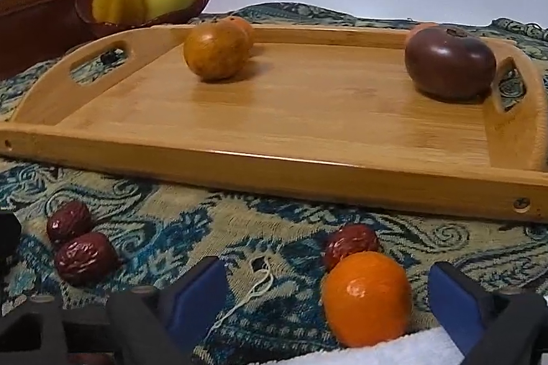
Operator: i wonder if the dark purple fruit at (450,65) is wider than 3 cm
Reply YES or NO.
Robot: YES
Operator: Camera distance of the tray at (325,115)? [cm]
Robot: ~29.7 cm
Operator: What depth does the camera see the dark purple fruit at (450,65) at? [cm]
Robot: ~29.7 cm
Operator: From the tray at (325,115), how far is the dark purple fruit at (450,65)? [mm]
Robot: ~89 mm
